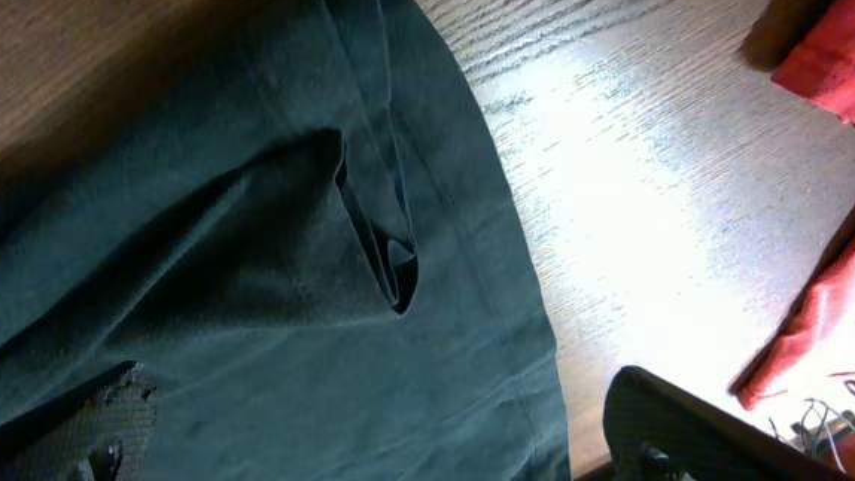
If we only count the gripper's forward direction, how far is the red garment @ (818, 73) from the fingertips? Approx. 9.2 centimetres
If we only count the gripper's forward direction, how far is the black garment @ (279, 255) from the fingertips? Approx. 6.9 centimetres
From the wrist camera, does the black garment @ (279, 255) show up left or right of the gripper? Left
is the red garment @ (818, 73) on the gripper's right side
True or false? True
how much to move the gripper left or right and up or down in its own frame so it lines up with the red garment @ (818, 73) 14.4 centimetres right, 4.7 centimetres up
